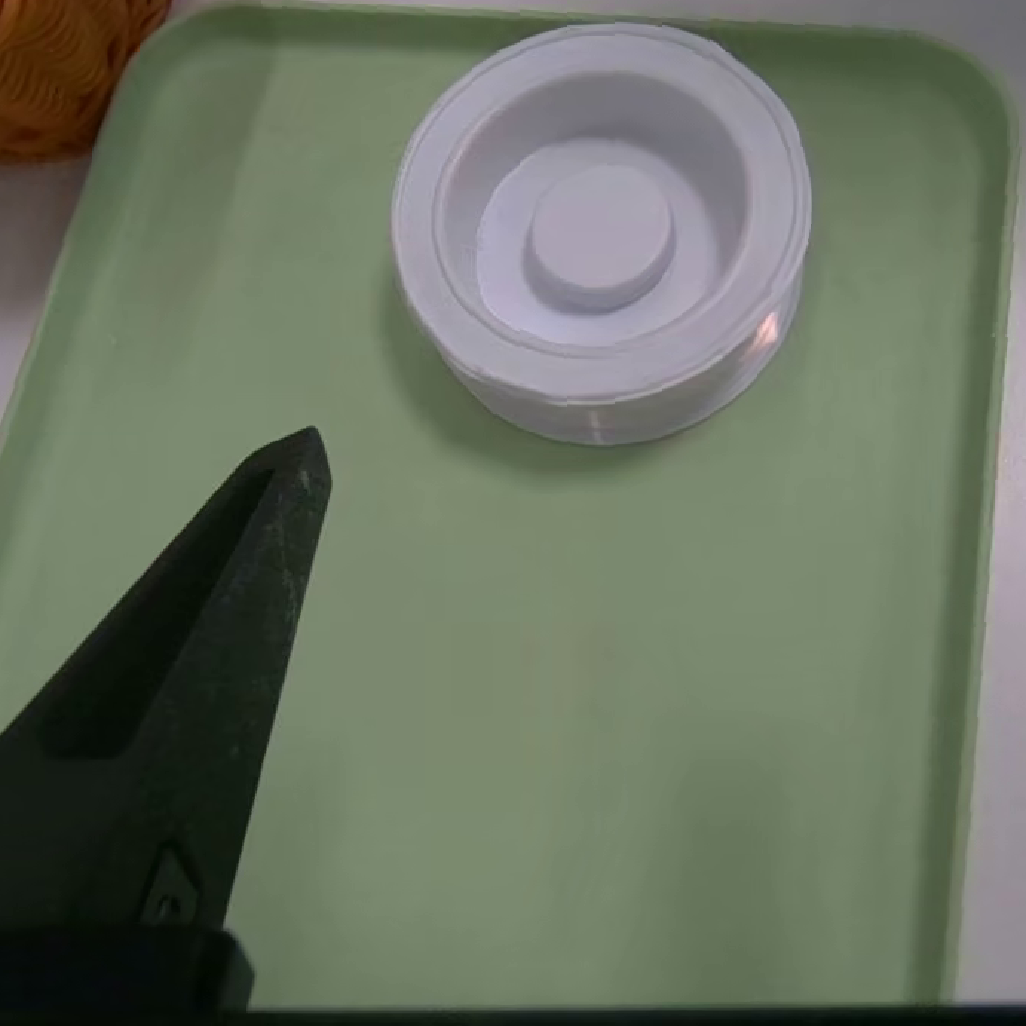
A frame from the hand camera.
Would you say the white plastic lid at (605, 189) is wider than 6 cm? Format: JSON
Answer:
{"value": true}
Please state how far the tray at (618, 763) has to travel left/right, up/down and forward/back, in directions relative to the camera, to get to the white plastic lid at (605, 189). Use cm. Count right and down and forward as positive. Format: JSON
Answer:
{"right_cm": -0.3, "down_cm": -14.8, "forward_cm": 1.7}
